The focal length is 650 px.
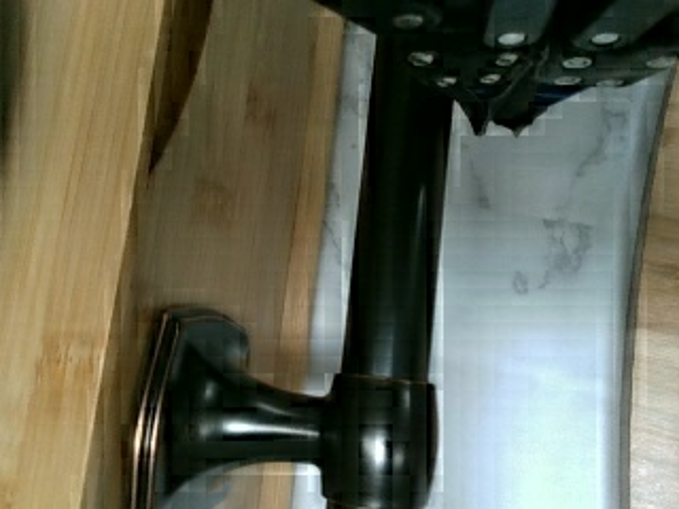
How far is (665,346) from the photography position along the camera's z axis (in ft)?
0.612

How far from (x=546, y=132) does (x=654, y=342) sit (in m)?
0.074

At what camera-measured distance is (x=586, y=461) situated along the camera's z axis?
19.6cm

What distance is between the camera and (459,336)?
21.3cm

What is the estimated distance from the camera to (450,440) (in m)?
0.208

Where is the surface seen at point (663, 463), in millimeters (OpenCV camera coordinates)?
(90, 58, 181)

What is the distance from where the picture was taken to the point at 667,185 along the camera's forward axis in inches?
7.65

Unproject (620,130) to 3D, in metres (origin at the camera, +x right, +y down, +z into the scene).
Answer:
(0.089, -0.039, 0.205)

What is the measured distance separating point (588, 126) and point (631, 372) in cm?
7.7

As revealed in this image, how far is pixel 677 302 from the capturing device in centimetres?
18.8

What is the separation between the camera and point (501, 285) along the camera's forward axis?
21.0cm

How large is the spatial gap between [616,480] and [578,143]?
104 mm

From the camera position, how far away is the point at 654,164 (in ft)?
0.646

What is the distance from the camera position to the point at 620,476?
18.9cm

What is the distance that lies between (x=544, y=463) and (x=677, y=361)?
0.050 m

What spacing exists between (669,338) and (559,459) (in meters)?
0.049

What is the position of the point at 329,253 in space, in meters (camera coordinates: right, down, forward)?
(-0.003, 0.000, 0.222)
